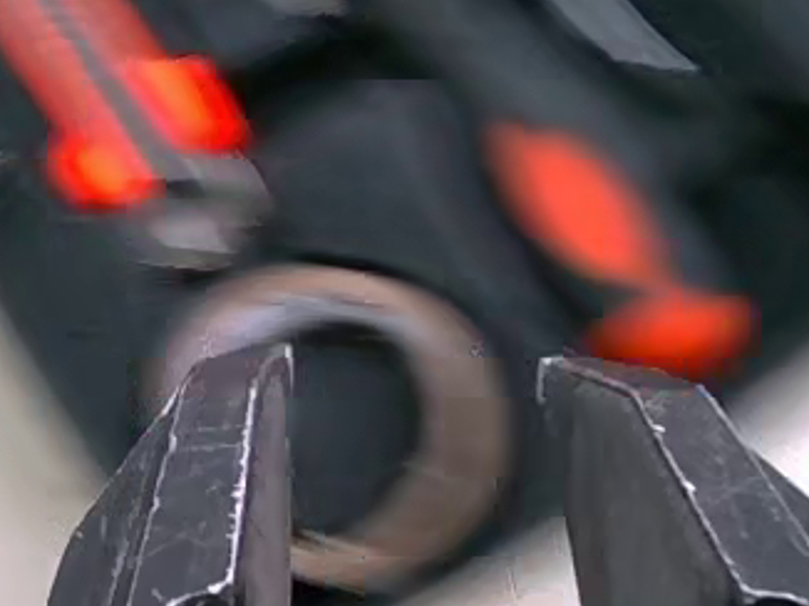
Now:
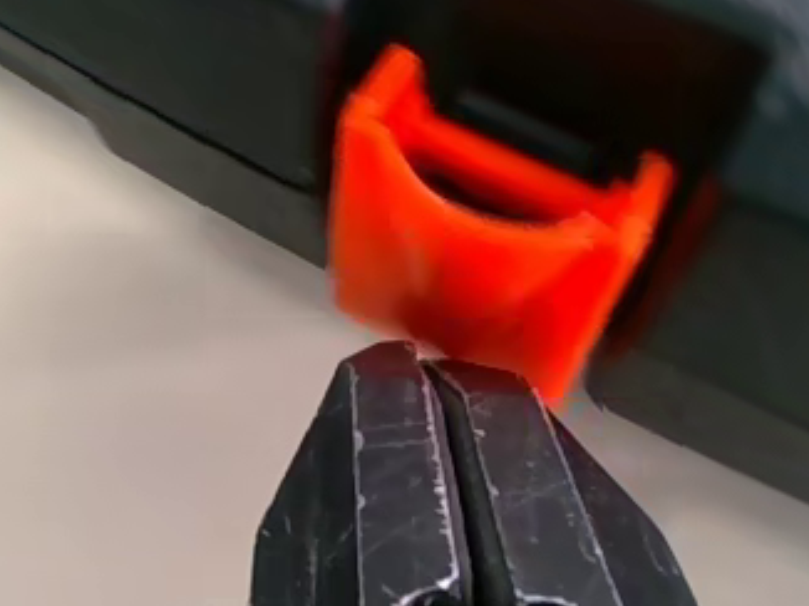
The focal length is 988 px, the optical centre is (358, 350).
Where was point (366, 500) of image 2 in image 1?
on the gripper
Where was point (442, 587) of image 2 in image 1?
on the gripper
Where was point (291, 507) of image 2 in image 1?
on the gripper
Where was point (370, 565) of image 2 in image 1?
on the gripper
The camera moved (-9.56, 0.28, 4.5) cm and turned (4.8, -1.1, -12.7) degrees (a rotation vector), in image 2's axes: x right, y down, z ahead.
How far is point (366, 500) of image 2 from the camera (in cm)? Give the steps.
Same point in image 1: it moves with the camera, so can't triangulate
Depth ≈ 6.8 cm
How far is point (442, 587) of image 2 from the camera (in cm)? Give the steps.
Same point in image 1: it moves with the camera, so can't triangulate
Depth ≈ 6.1 cm
